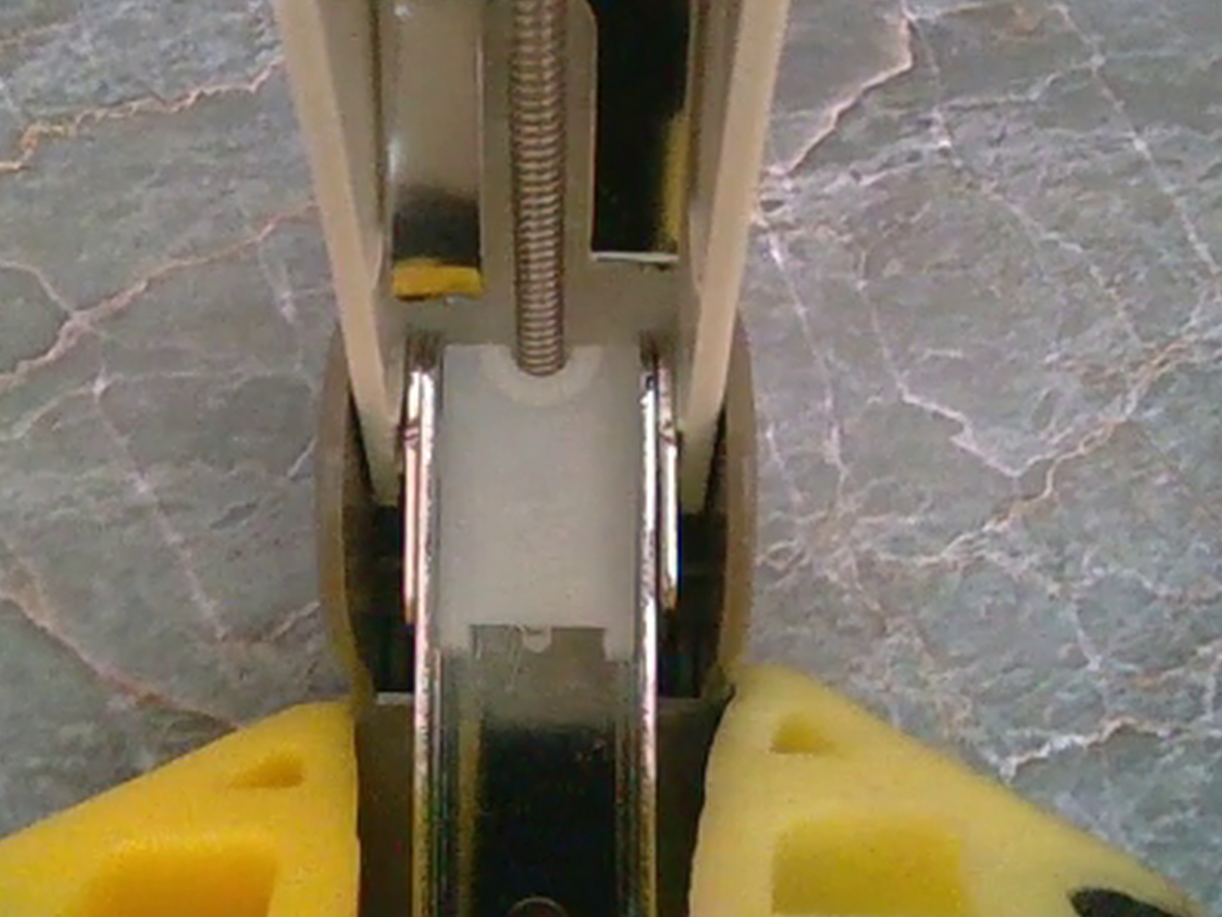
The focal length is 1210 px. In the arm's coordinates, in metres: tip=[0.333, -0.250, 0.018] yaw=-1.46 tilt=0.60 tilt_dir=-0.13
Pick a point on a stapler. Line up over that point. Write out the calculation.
Stapler: pixel (540, 469)
Spot straight below the gripper: (542, 761)
Error right in the image ≈ -0.003 m
Error up in the image ≈ 0.022 m
Image right, in the arm's axes = (cos(yaw), sin(yaw)) = (cos(-1.46), sin(-1.46)) = (0.111, -0.994)
Image up, in the arm's axes = (-sin(yaw), cos(yaw)) = (0.994, 0.111)
Move = error right × image right + error up × image up = -0.003 × (0.111, -0.994) + 0.022 × (0.994, 0.111) = (0.022, 0.005) m
New position = tip + move = (0.333, -0.250) + (0.022, 0.005) = (0.355, -0.245) m
Distance to move = √(0.022² + 0.005²) = 0.023 m
Lined up already (within 0.02 m)? 0.023 ≥ 0.02, so no
